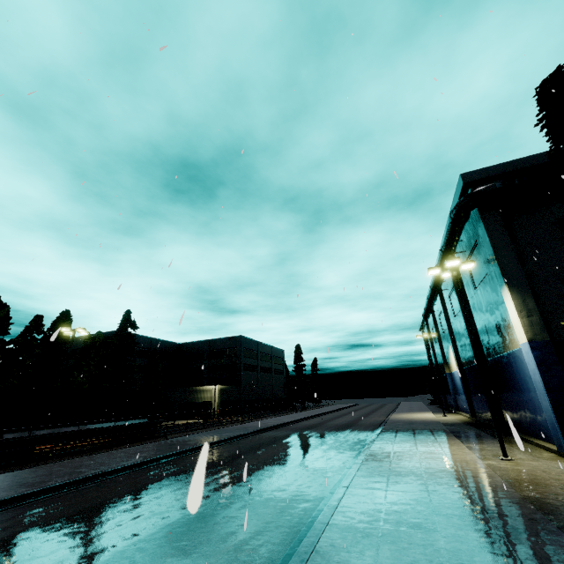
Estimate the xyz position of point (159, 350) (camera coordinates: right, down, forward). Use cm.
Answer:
(-2547, 1425, 5884)

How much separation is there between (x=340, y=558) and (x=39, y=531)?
8.60 metres

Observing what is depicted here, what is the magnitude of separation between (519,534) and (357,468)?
667 centimetres

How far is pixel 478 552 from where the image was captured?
18.1 ft

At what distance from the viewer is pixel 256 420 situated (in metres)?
39.5

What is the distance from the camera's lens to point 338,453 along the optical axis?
16.7 m

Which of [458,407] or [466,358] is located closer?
[466,358]

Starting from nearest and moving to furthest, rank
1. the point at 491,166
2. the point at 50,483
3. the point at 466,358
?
the point at 50,483, the point at 491,166, the point at 466,358

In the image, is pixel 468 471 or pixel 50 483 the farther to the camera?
pixel 50 483

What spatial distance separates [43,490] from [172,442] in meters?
11.7

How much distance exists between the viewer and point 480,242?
19.7 m

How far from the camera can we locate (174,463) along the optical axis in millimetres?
15938

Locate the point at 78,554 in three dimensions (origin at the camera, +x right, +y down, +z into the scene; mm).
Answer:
(-4823, 6476, 6695)

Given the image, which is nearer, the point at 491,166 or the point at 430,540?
the point at 430,540

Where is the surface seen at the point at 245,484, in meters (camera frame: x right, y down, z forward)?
(-1.50, 8.30, 11.58)

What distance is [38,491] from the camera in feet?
36.4

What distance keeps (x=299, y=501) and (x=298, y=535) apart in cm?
262

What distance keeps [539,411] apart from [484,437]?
4.85 metres

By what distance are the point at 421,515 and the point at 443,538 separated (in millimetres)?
1215

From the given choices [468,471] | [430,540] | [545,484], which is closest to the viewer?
[430,540]

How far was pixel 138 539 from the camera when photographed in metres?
7.29

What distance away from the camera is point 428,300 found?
119 ft

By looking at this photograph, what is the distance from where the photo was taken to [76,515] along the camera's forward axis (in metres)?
9.06
